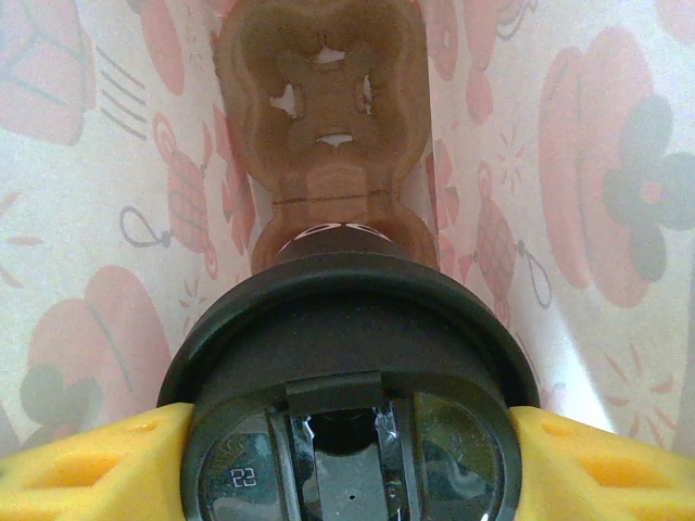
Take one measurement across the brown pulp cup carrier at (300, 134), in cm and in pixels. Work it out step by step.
True size ≈ 10.1 cm
Opposite edges: (231, 137), (428, 129)
Size in the image = sqrt((428 - 231)^2 + (137 - 129)^2) = 197 px
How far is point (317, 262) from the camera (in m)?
0.089
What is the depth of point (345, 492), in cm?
7.8
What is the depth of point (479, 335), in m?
0.091
